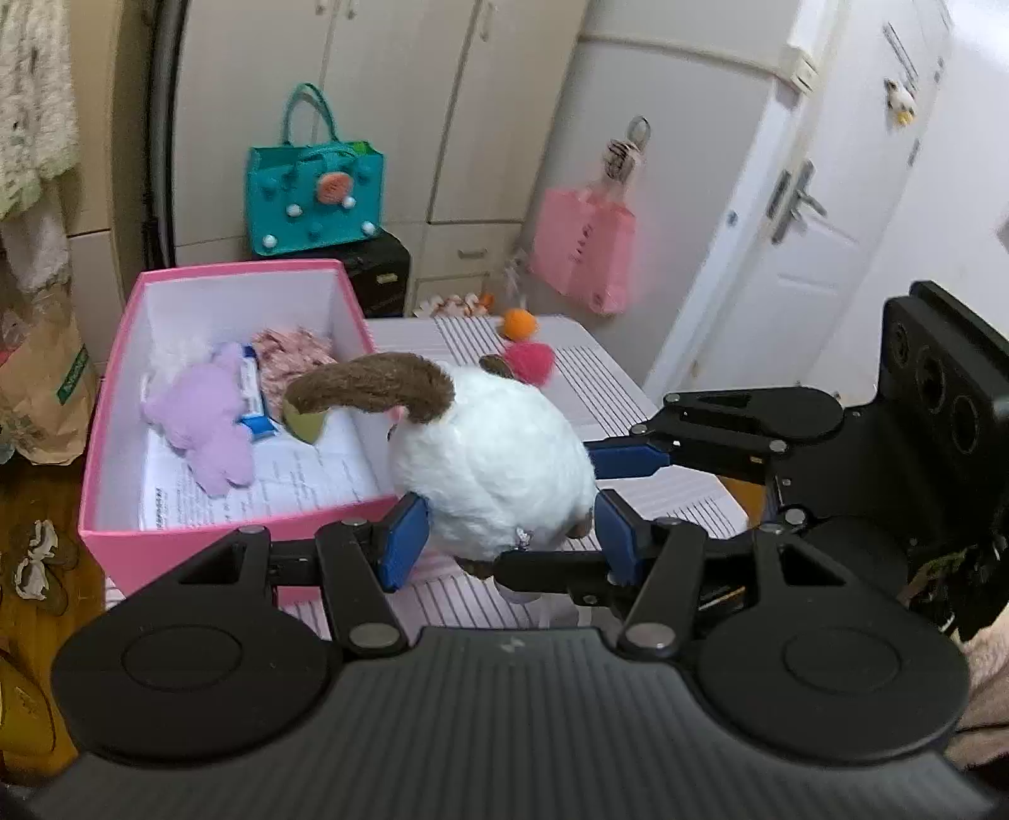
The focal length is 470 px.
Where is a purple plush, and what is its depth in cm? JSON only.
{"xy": [202, 435], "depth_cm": 30.4}
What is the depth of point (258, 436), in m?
0.363
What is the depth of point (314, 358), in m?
0.419
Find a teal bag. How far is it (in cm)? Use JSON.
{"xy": [315, 189], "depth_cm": 82.6}
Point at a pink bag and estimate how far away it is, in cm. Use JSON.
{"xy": [583, 252], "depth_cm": 117.3}
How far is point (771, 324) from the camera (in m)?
1.211
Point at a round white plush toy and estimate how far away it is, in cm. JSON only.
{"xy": [492, 473], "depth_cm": 14.4}
